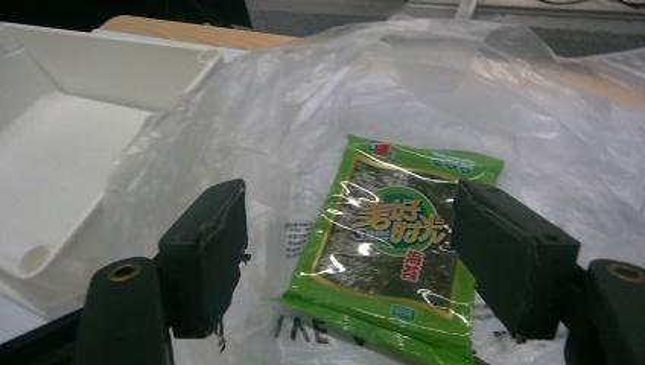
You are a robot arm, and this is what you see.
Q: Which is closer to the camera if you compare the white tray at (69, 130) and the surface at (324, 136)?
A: the surface at (324, 136)
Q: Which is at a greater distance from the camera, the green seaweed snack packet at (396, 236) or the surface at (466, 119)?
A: the surface at (466, 119)
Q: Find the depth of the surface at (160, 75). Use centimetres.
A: 30.1 centimeters
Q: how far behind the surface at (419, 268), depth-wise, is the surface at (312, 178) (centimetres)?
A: 6.7 centimeters
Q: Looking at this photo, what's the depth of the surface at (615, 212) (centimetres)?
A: 20.4 centimeters
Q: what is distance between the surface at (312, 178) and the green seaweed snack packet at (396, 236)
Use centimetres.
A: 8.5 centimeters
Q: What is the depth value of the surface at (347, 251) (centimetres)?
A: 21.0 centimeters
